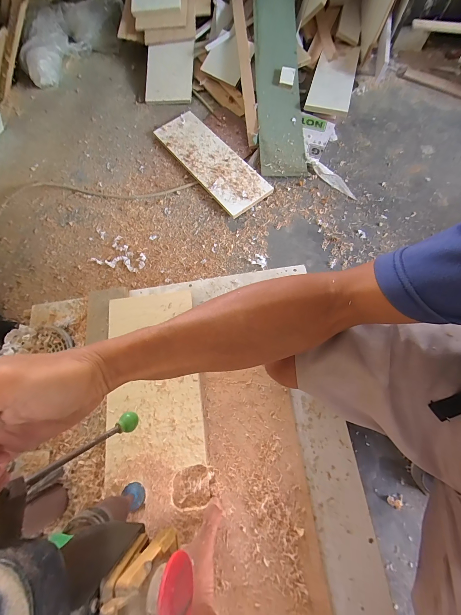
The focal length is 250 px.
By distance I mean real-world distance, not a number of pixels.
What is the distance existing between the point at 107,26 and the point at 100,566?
1.658m

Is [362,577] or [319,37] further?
[319,37]

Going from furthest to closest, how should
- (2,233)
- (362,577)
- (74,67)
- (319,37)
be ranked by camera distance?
(74,67)
(319,37)
(2,233)
(362,577)

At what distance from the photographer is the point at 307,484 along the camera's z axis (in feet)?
1.317

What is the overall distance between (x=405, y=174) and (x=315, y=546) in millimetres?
1003

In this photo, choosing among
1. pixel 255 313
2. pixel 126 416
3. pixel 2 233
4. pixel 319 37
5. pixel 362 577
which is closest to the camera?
pixel 255 313

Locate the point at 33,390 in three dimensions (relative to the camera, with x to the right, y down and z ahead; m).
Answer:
(-0.119, 0.049, 0.157)

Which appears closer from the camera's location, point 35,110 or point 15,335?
point 15,335

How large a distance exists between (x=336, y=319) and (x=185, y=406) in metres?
0.287

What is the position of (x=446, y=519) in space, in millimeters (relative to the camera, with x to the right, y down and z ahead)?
(295, 286, 352)

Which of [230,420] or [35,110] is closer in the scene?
[230,420]

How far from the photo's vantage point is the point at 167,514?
0.376 m

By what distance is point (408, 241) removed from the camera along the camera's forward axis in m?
0.728

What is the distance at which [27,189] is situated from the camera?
84.8 centimetres

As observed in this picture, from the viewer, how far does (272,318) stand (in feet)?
0.778

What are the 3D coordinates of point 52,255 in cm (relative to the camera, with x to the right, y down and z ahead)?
(-55.5, -16.6, 78.9)

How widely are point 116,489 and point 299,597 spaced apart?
28.9 centimetres

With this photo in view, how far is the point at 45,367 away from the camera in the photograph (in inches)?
6.62

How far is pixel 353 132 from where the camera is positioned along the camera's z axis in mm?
854

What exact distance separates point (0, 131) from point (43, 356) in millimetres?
1261

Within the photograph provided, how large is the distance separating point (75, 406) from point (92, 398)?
0.014 meters

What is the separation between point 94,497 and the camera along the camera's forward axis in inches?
15.40

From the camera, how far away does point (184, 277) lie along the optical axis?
0.753 metres
